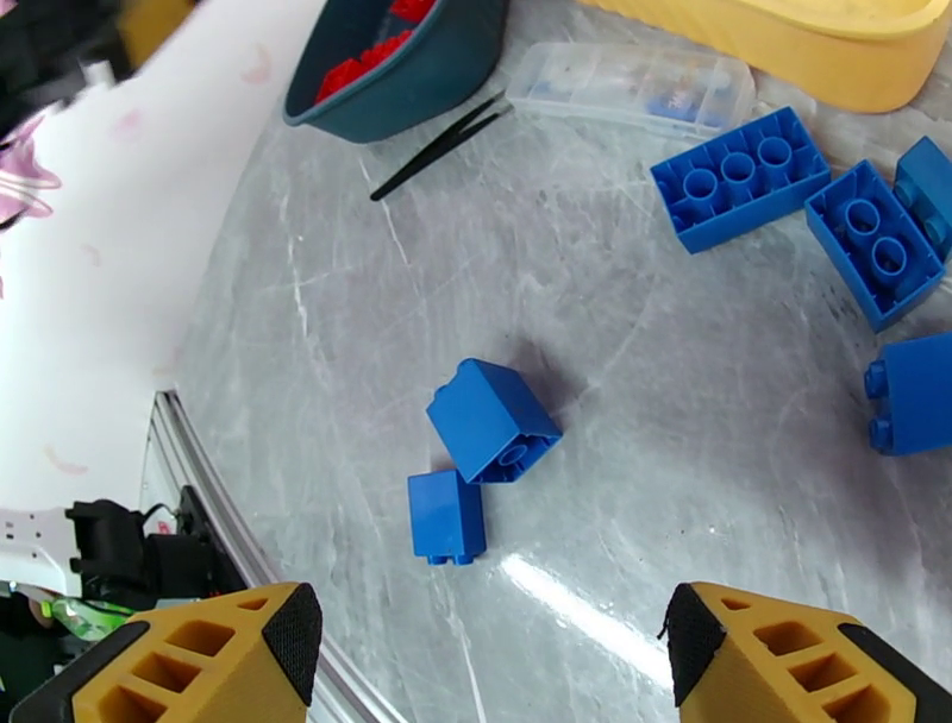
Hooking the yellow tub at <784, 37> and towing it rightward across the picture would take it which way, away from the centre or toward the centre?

away from the centre

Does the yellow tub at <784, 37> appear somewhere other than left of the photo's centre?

yes

